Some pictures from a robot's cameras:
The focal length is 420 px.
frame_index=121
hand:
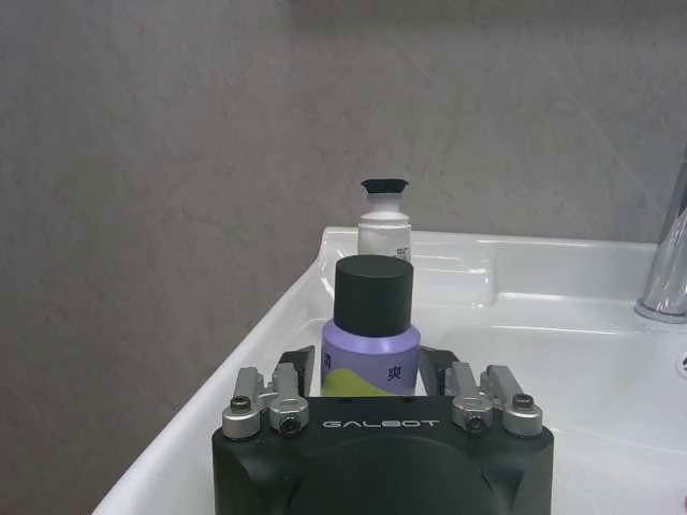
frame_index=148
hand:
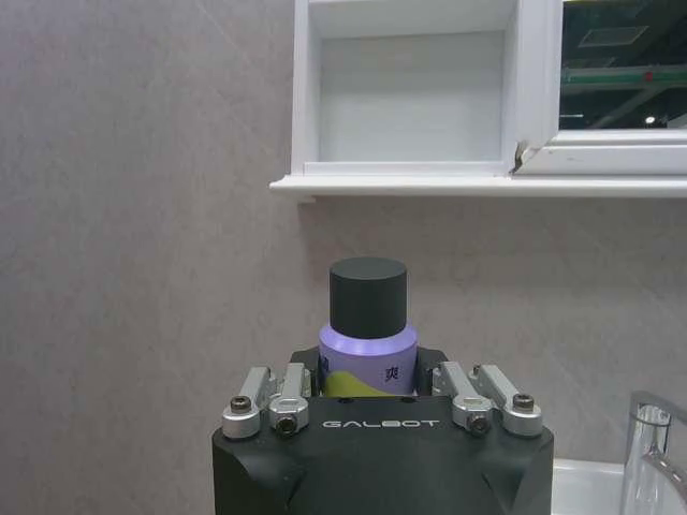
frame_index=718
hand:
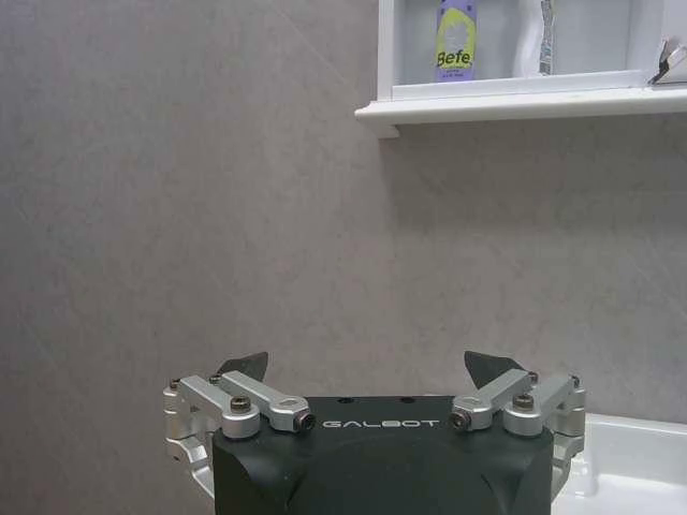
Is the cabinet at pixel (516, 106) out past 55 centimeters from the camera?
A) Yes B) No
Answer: B
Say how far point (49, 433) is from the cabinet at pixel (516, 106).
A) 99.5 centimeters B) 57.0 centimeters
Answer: A
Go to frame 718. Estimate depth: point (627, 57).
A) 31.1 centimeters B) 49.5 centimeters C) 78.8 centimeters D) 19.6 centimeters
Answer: B
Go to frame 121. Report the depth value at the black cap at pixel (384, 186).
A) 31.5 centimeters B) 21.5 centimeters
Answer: A
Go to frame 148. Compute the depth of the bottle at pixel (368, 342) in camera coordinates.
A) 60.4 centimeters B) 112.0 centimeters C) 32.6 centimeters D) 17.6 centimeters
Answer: D
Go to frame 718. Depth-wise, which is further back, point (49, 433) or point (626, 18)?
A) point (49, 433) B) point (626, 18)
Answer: A
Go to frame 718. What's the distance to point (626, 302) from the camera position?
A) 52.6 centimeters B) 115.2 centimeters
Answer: A
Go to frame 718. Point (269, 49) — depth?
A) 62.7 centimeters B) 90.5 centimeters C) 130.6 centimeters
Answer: A
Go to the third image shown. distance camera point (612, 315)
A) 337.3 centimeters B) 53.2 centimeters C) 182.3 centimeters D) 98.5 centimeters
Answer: B
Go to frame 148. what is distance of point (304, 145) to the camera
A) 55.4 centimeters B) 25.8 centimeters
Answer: A
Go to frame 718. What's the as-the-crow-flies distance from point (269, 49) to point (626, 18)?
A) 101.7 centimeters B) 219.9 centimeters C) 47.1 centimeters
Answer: C
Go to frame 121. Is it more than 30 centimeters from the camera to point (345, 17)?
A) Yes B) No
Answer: A
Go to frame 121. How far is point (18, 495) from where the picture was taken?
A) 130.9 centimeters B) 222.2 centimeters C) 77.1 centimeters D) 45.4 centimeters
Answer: C
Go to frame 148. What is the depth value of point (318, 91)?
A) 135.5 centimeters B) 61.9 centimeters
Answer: B
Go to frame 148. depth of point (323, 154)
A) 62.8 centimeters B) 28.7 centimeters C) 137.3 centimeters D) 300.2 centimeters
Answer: A
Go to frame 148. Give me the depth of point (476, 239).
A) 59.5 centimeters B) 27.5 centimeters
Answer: A
